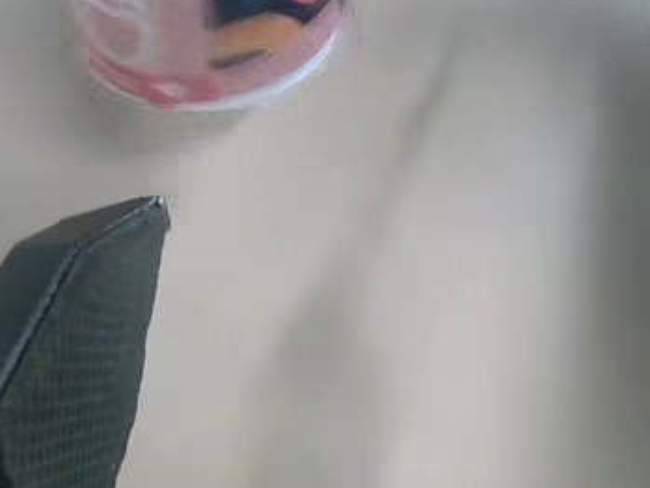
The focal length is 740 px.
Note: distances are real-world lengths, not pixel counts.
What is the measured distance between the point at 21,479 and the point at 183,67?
0.135m

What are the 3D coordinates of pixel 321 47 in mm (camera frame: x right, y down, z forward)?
(-1, -54, 200)

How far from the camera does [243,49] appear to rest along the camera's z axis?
0.181 m

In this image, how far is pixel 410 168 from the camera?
8.71 inches

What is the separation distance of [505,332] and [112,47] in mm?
120

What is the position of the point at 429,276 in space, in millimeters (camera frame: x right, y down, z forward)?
(27, 8, 190)

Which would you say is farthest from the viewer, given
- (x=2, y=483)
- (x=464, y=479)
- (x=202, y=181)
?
(x=202, y=181)

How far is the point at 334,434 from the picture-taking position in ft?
0.510

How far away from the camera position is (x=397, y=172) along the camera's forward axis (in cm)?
21.9

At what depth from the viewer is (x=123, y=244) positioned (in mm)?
85

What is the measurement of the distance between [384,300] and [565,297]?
0.048m

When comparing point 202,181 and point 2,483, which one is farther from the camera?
point 202,181

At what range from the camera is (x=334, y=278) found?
0.612ft

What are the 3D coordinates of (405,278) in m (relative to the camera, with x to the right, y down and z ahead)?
(0.021, 0.009, 0.188)

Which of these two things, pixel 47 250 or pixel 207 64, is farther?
pixel 207 64

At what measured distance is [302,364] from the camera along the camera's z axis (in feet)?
0.549

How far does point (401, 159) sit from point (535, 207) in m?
0.043

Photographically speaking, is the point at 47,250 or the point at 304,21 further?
the point at 304,21

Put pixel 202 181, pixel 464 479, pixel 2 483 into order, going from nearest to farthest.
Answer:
pixel 2 483 < pixel 464 479 < pixel 202 181

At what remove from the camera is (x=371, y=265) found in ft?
0.626

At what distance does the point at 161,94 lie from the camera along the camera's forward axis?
18.8cm

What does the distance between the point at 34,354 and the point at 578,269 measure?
16.1cm
